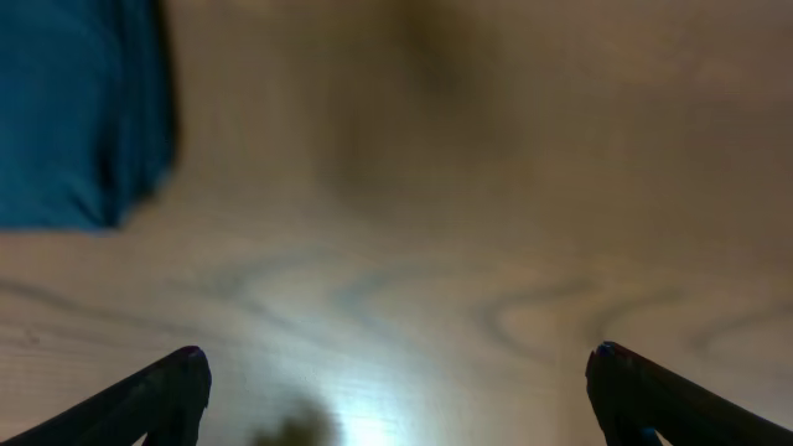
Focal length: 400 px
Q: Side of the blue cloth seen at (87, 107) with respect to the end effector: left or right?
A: Left
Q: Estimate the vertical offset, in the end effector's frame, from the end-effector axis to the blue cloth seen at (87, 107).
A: Up by 25 mm
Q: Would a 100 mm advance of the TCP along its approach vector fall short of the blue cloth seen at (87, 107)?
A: Yes
